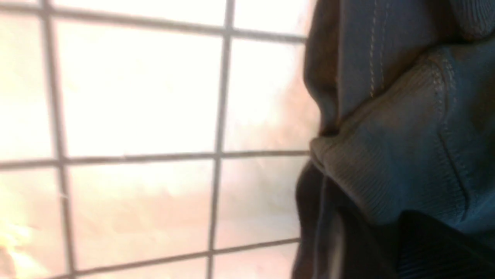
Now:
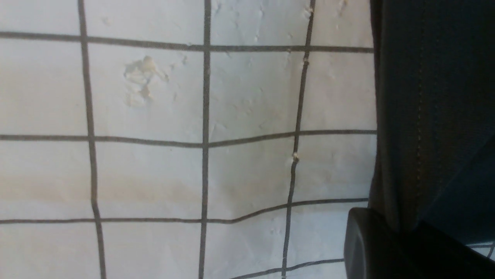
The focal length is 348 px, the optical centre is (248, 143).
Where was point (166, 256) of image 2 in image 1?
out of view
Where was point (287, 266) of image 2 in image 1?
out of view
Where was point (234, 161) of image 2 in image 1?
out of view
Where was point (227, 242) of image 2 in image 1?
out of view
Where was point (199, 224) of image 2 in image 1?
out of view
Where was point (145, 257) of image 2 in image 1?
out of view
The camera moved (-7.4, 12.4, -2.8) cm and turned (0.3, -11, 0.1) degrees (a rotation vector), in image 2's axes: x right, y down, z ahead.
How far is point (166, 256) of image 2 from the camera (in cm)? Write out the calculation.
Match in image 1: out of view, so can't triangulate
Depth by eye ≈ 17.8 cm
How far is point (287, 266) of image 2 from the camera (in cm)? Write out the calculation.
Match in image 1: out of view, so can't triangulate
Depth by eye ≈ 19.7 cm
